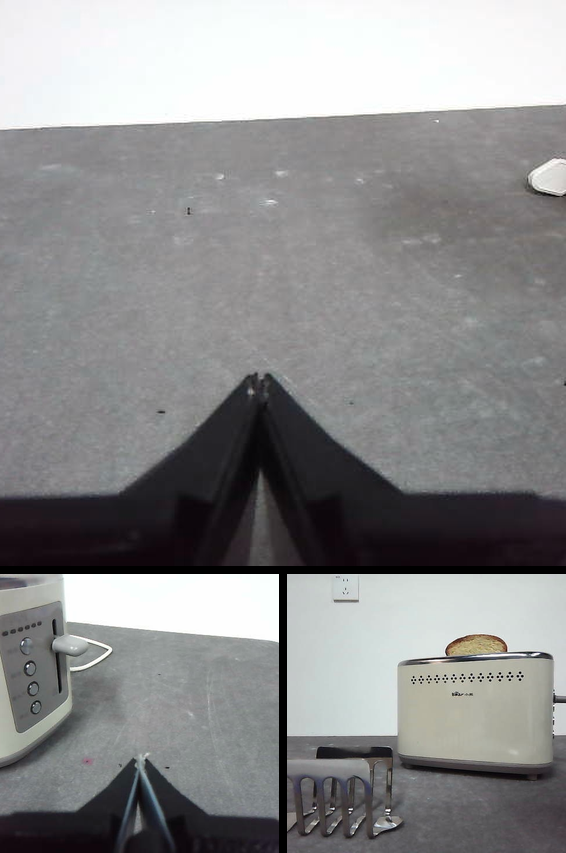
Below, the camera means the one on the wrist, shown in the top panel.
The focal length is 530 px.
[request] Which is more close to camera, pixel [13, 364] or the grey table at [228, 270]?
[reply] pixel [13, 364]
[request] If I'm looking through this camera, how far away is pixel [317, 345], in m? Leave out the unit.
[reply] 0.322
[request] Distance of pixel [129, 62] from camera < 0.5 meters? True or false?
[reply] false
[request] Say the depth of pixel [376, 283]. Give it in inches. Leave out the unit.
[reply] 14.9
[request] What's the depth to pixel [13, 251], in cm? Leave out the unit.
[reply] 41.6
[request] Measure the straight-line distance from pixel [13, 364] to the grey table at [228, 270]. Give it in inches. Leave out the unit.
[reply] 6.1
